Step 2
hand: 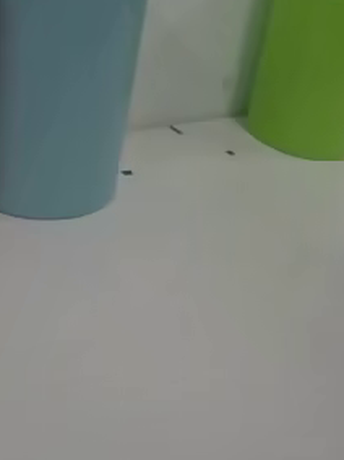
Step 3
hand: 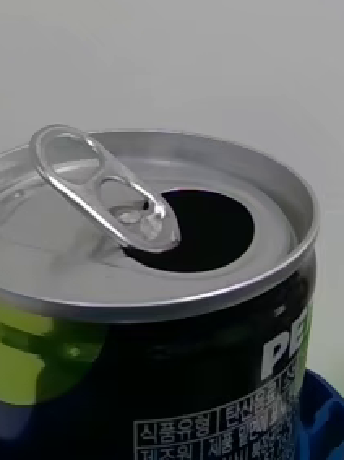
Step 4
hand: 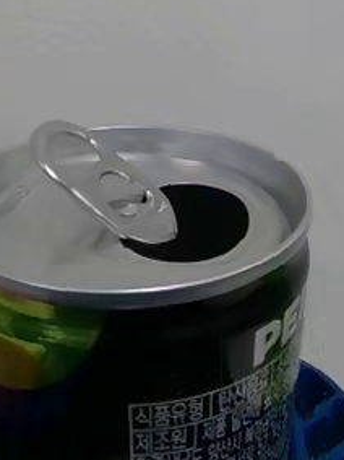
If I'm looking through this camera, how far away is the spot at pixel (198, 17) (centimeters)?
17.9 cm.
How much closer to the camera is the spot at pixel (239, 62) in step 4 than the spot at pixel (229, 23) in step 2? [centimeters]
59.1 cm.
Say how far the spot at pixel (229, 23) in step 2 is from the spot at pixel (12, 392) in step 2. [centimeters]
54.7 cm.
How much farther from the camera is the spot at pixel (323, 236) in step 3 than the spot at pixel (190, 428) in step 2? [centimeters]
9.3 cm.
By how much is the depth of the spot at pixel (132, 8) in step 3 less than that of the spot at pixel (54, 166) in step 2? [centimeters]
18.8 cm.
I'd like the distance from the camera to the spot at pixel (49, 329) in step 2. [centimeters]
45.5 cm.
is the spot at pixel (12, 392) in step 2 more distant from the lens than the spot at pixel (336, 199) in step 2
Nope.
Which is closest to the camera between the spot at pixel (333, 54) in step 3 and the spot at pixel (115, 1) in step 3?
The spot at pixel (115, 1) in step 3.
